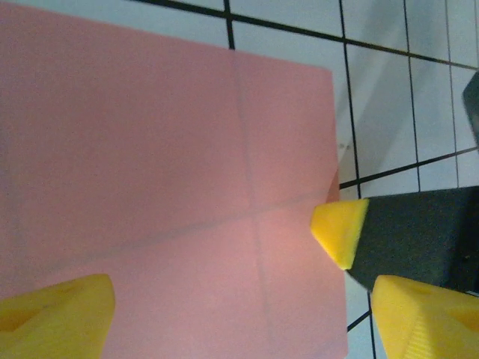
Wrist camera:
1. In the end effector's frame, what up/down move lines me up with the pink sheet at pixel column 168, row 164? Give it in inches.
In the gripper's frame, the vertical correction needed to align with the pink sheet at pixel column 168, row 164 is 0.9 inches up.
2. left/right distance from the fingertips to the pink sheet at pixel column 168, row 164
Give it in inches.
Seen from the wrist camera, the pink sheet at pixel column 168, row 164 is offset from the fingertips by 1.3 inches left.
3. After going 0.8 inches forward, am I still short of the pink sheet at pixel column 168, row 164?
yes
